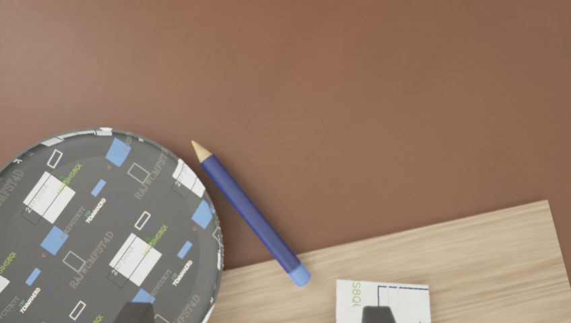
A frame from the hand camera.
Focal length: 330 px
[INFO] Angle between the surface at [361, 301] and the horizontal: 15°
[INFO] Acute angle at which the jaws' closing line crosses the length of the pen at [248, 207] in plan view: 50°
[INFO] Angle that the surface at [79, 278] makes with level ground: 0°
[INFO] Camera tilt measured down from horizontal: 87°
